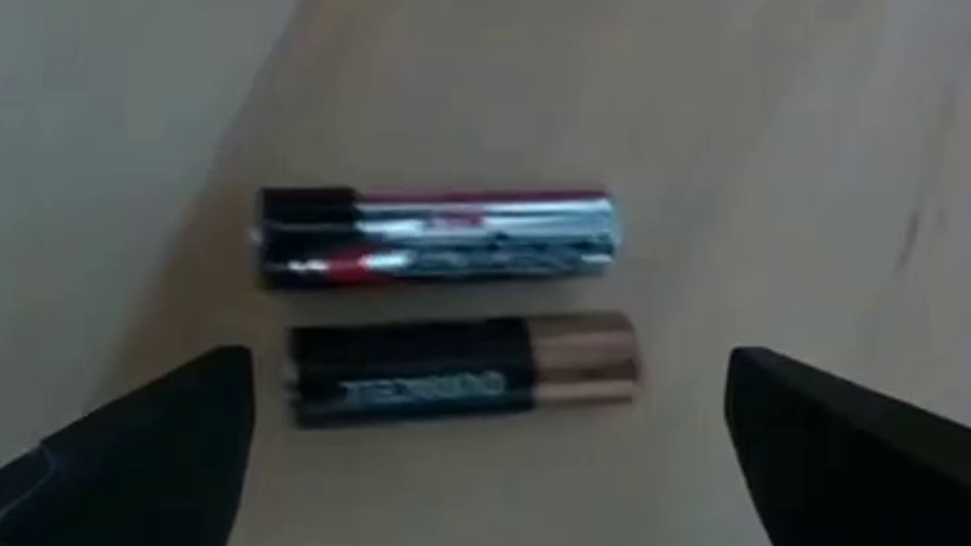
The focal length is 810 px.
Q1. In the image from the wrist camera, what shift lines the gripper up on the copper-ended battery located at (465, 370) in metres?
A1. 0.003 meters to the left and 0.002 meters up.

Q2. How big a vertical shift, in the gripper frame, aims the gripper at the silver battery located at (440, 235) in metres?
A2. 0.019 meters up.

Q3. how far left or right do the fingers have to go to be in line with the silver battery located at (440, 235)
[metres]
A3. 0.006 meters to the left.

Q4. Ignoring left-right and up-down, how far ahead of the fingers along the gripper's axis is the silver battery located at (440, 235) in metres?
A4. 0.007 meters.

